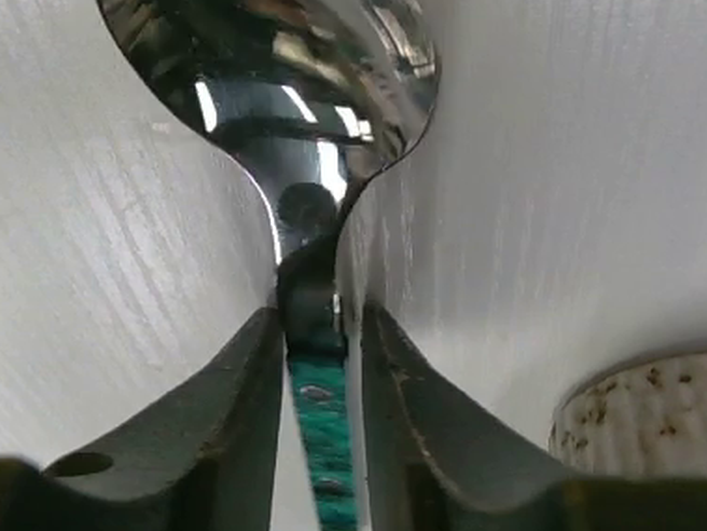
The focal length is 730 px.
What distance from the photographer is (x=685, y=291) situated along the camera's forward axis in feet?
0.454

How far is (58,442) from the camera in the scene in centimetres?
20.0

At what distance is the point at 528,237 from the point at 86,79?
0.077 metres

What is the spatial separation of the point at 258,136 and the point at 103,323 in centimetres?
7.2

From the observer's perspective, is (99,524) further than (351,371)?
No

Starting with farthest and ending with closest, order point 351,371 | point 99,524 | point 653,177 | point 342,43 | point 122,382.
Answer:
point 122,382 → point 351,371 → point 653,177 → point 342,43 → point 99,524

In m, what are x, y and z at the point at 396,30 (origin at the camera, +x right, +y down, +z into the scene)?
(0.006, -0.030, 0.092)

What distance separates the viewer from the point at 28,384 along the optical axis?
0.581ft

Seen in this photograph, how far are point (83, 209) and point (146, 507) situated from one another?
0.315 feet

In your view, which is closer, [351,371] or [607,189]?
[607,189]

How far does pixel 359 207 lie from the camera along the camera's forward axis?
125 mm

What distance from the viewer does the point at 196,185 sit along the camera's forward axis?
0.123 m

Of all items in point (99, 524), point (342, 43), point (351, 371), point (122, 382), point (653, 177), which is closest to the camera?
point (99, 524)

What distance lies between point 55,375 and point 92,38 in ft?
0.325

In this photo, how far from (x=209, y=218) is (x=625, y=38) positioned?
7.3 cm

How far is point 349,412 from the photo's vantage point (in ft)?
0.504

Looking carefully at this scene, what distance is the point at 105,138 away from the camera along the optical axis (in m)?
0.115

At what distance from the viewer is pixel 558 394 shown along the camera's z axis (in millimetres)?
168

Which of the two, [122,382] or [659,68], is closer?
[659,68]

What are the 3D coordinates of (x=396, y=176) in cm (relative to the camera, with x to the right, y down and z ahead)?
(0.7, -1.5, 11.9)

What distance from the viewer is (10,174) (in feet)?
0.402

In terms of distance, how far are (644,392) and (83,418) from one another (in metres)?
0.135

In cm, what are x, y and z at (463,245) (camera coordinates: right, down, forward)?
(2.0, -0.4, 13.1)
